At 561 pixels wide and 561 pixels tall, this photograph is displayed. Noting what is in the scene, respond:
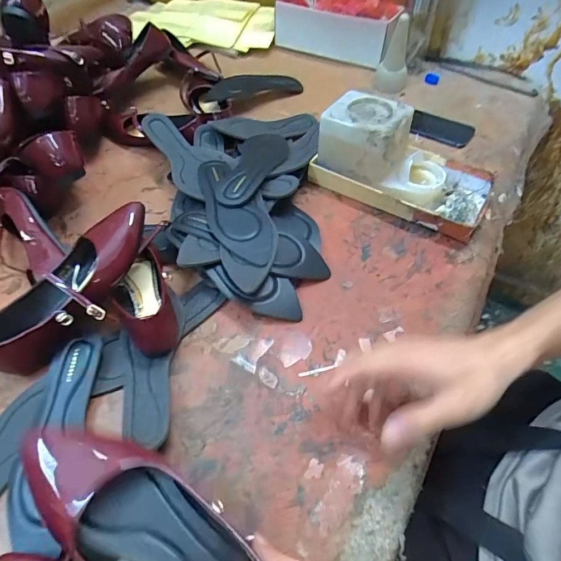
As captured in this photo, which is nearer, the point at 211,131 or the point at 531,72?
the point at 211,131

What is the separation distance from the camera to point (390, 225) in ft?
1.948

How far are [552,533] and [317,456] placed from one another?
0.212 metres

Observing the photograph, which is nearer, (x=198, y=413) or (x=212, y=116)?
(x=198, y=413)

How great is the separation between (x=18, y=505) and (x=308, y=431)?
28.9 cm

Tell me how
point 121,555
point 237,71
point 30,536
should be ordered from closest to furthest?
point 121,555, point 30,536, point 237,71

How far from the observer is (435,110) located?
2.601 feet

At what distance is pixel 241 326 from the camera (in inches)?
18.93

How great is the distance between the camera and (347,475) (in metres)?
0.376

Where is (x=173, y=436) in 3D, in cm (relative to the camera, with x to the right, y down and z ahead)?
(-11.2, 16.3, 39.7)

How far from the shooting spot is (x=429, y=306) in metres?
0.497

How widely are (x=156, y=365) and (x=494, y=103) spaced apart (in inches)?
34.00

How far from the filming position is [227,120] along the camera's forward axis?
0.676 meters

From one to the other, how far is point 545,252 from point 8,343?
51.88 inches

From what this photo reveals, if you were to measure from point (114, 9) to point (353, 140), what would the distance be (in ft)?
3.363

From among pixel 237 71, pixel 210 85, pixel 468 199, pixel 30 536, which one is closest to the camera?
pixel 30 536

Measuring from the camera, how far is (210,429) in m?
0.406

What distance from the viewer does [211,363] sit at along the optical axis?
45.2cm

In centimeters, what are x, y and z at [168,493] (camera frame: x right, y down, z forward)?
(-9.3, 17.7, 31.6)

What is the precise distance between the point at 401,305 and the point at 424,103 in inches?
20.85

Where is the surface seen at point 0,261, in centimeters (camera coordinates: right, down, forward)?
(-40.1, -2.8, 54.3)

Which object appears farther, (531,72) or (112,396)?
(531,72)

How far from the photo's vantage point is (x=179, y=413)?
41.4cm
